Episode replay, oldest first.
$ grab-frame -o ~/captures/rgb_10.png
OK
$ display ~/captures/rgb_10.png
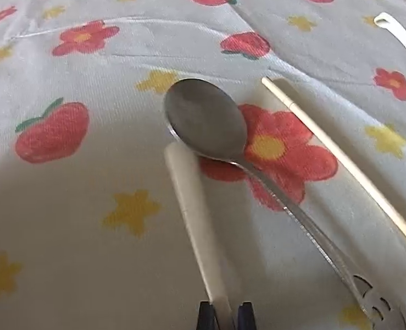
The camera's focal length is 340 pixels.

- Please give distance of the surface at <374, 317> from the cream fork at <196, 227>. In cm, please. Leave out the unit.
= 8.7
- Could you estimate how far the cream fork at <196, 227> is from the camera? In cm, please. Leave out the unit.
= 14.6
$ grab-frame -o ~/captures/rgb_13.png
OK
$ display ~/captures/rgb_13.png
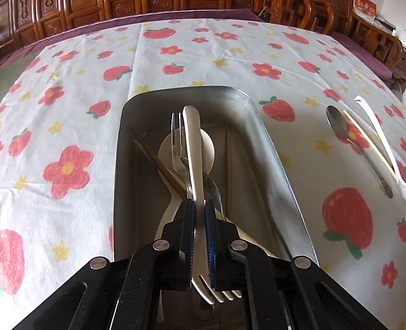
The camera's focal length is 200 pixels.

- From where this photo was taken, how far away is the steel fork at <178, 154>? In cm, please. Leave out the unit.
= 17.4
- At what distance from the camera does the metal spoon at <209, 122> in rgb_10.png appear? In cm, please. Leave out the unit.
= 16.8
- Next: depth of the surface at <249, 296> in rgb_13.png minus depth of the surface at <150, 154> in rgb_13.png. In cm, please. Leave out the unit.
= -13.1
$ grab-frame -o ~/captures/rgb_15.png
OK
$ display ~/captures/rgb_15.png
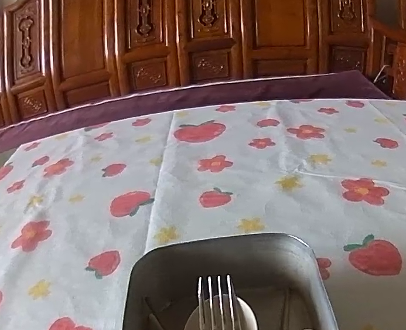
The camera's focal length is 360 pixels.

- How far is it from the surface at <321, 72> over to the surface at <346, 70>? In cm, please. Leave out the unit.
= 9.3
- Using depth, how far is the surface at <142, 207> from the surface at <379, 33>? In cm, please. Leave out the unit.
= 107.5
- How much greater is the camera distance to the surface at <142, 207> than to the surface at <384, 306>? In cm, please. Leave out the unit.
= 16.8
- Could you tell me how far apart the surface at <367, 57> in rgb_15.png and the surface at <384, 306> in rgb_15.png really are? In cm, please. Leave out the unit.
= 117.6
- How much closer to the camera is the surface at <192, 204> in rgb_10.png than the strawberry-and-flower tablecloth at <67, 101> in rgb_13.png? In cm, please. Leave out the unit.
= 10.2
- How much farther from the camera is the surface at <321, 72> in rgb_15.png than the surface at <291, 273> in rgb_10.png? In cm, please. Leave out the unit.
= 109.4
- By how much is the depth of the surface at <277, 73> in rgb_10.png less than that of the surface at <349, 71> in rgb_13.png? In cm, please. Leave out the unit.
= 16.5
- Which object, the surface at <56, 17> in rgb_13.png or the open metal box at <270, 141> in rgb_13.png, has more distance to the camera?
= surface at <56, 17> in rgb_13.png
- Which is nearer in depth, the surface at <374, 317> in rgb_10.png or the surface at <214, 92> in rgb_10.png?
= surface at <374, 317> in rgb_10.png
